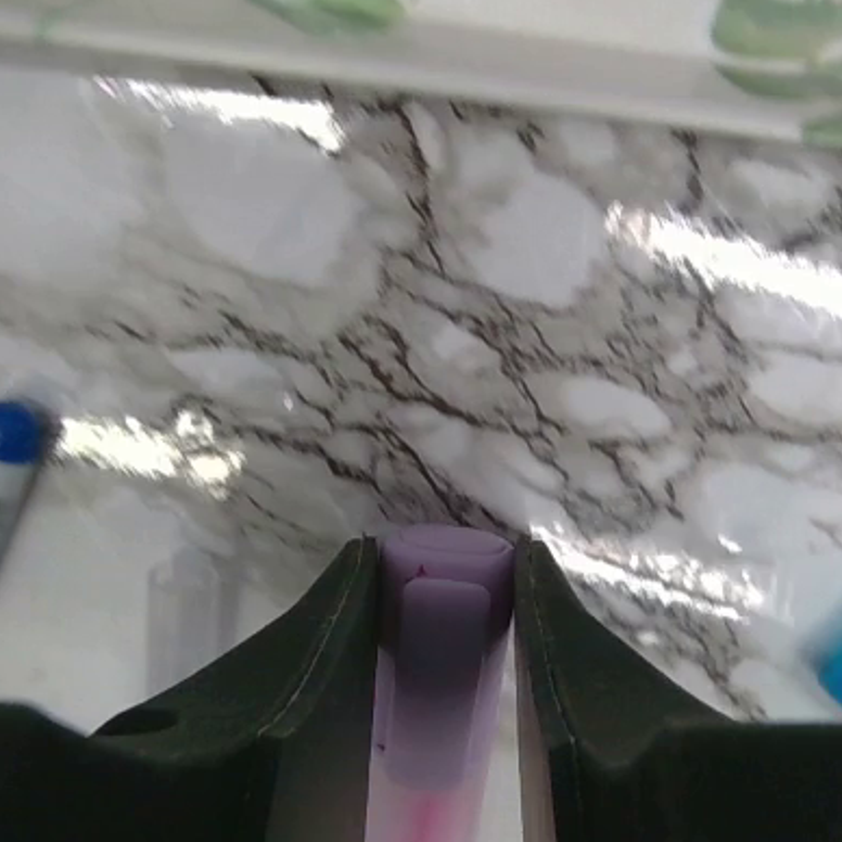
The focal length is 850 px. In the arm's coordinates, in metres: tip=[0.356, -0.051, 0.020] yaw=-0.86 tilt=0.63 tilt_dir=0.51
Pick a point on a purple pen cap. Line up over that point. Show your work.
Purple pen cap: pixel (445, 573)
Where the gripper would land: (451, 560)
Gap right in the image: about -0.002 m
Gap up in the image: about 0.003 m
Image right, in the arm's axes = (cos(yaw), sin(yaw)) = (cos(-0.86), sin(-0.86)) = (0.652, -0.758)
Image up, in the arm's axes = (-sin(yaw), cos(yaw)) = (0.758, 0.652)
Move = gap right * image right + gap up * image up = -0.002 * (0.652, -0.758) + 0.003 * (0.758, 0.652) = (0.001, 0.003) m
New position = tip + move = (0.356, -0.051) + (0.001, 0.003) = (0.357, -0.048) m
Distance to move = sqrt(0.001^2 + 0.003^2) = 0.003 m
Lined up already (within 0.02 m)? 0.003 < 0.02, so yes
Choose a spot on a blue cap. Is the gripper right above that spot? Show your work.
Blue cap: pixel (7, 430)
Where the gripper would land: (451, 560)
Gap right in the image: about -0.068 m
Gap up in the image: about 0.027 m
Image right, in the arm's axes = (cos(yaw), sin(yaw)) = (cos(-0.86), sin(-0.86)) = (0.652, -0.758)
Image up, in the arm's axes = (-sin(yaw), cos(yaw)) = (0.758, 0.652)
Move = gap right * image right + gap up * image up = -0.068 * (0.652, -0.758) + 0.027 * (0.758, 0.652) = (-0.024, 0.069) m
New position = tip + move = (0.356, -0.051) + (-0.024, 0.069) = (0.332, 0.018) m
Distance to move = sqrt((-0.024)^2 + 0.069^2) = 0.073 m
Lined up (within 0.02 m)? 0.073 >= 0.02, so no
